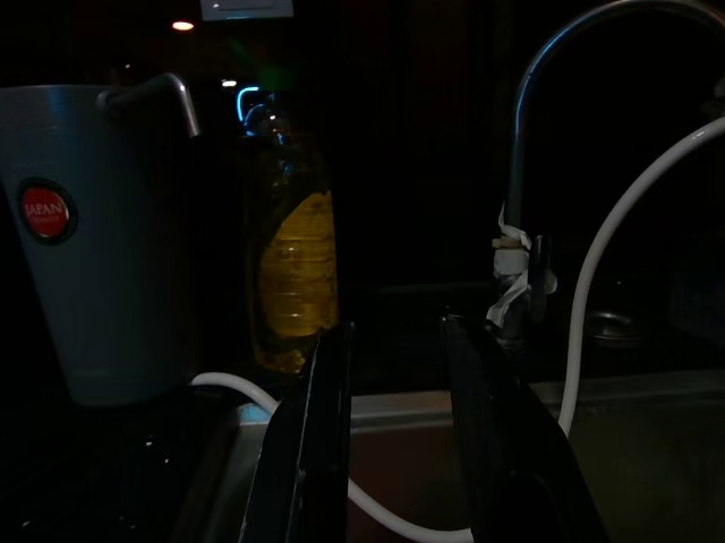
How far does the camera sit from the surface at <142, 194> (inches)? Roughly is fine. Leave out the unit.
14

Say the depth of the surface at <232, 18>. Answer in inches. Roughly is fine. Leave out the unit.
16

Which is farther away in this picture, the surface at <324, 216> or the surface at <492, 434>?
surface at <324, 216>

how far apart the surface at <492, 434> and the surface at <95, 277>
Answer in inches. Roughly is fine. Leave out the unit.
14

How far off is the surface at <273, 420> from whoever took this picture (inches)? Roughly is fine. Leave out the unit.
3

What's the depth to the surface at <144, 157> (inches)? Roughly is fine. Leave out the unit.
14

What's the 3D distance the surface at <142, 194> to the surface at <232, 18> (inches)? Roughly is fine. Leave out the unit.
8

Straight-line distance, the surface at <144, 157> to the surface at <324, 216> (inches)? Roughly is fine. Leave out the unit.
6

